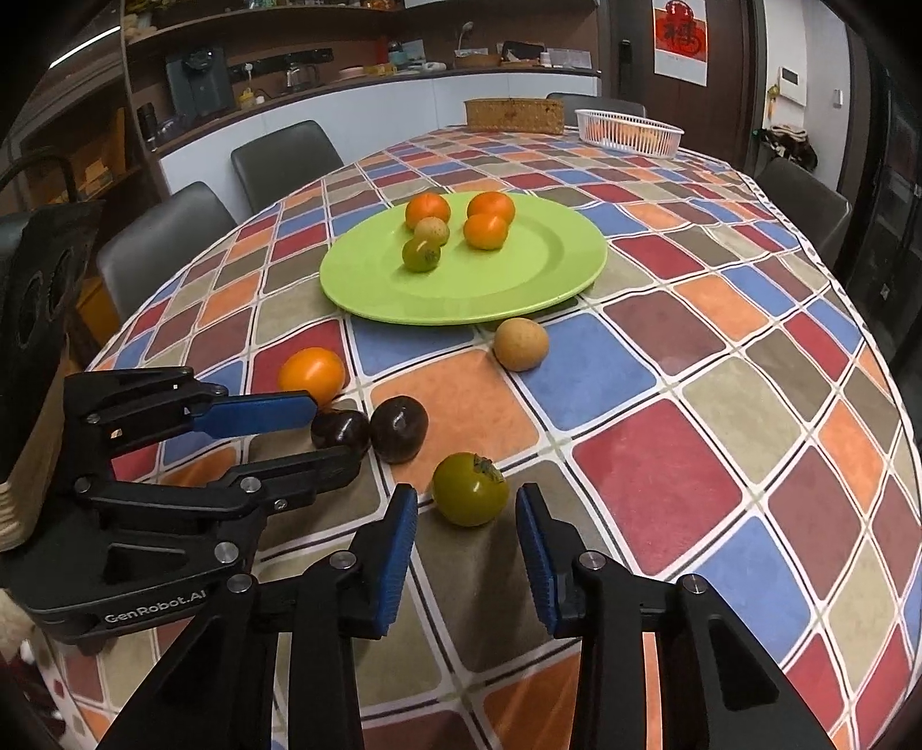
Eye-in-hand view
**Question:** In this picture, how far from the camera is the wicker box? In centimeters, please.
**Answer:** 66.8 cm

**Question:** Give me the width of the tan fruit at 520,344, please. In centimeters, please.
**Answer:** 2.7 cm

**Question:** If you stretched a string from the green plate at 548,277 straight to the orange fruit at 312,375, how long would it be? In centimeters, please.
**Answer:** 15.0 cm

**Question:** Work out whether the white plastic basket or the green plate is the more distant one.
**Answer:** the white plastic basket

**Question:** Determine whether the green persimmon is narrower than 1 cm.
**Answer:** no

